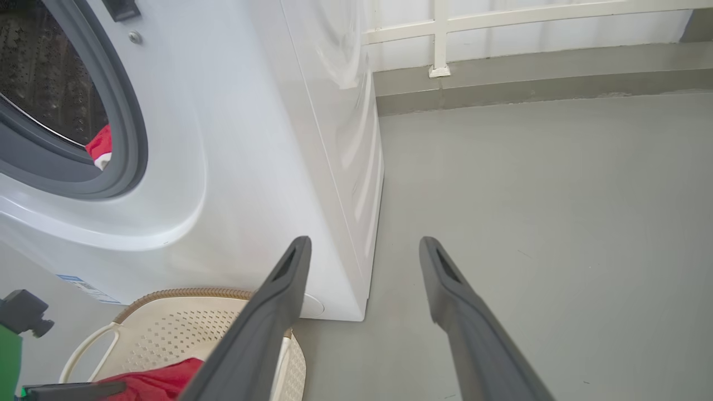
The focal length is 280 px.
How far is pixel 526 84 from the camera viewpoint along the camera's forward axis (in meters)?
0.874

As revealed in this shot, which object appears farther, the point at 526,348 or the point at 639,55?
the point at 639,55

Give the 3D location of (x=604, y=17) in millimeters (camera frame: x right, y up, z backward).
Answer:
(887, 726, -905)

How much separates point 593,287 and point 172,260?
0.669 metres

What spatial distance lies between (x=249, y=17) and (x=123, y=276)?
0.488m

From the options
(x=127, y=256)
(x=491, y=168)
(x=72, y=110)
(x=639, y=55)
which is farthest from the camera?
(x=639, y=55)

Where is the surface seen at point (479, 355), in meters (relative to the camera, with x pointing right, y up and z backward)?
(0.029, -0.031, -0.062)

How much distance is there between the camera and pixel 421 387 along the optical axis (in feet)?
1.301

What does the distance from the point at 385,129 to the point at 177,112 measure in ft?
2.606

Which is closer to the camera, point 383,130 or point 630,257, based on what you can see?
point 630,257

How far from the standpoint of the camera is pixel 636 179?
0.593 metres

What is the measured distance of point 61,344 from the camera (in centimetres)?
55.9

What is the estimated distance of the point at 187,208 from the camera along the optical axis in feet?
1.037

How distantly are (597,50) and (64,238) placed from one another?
1573 millimetres

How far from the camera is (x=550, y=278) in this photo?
47.5cm

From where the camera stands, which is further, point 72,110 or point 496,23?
point 496,23

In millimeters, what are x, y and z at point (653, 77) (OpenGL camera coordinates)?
(928, 449, -785)

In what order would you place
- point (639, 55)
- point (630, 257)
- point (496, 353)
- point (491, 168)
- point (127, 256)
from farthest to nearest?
1. point (639, 55)
2. point (491, 168)
3. point (630, 257)
4. point (127, 256)
5. point (496, 353)

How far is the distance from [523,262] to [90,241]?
712mm

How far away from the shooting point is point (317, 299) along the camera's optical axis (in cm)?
40.8

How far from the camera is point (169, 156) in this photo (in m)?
0.267

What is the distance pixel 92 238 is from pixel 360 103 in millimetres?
454

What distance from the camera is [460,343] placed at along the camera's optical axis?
7.0 cm
